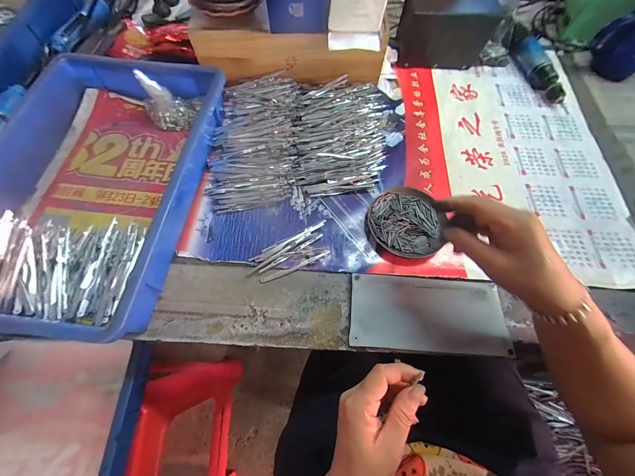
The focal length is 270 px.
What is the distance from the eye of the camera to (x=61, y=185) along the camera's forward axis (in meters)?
0.437

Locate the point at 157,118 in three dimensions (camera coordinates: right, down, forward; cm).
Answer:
(-28.2, -21.1, 47.6)

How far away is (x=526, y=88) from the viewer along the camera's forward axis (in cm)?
57.2

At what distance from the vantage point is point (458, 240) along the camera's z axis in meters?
0.273

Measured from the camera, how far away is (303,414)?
1.410 feet

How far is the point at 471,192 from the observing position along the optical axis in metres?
0.451

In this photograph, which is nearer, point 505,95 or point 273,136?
point 273,136

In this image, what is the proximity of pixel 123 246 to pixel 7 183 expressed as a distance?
0.702ft

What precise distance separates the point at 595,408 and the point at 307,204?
0.408 meters

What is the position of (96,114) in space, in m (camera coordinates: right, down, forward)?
(-0.402, -0.226, 0.492)

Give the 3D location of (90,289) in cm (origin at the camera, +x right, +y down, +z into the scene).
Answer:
(-28.5, 6.5, 34.0)

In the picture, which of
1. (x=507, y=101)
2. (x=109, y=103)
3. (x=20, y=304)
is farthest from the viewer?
(x=507, y=101)

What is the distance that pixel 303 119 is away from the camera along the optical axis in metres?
0.480

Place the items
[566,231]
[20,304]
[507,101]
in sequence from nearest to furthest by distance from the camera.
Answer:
1. [20,304]
2. [566,231]
3. [507,101]

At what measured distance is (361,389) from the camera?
0.250 metres

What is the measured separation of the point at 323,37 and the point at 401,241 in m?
0.364

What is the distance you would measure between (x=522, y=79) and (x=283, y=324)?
2.310 ft

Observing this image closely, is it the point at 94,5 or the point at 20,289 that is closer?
the point at 20,289

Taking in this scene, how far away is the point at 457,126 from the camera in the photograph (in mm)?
515

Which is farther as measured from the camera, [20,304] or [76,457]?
[76,457]

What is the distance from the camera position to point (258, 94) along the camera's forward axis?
0.486m

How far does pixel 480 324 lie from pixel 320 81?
510 mm

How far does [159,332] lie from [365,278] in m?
0.278
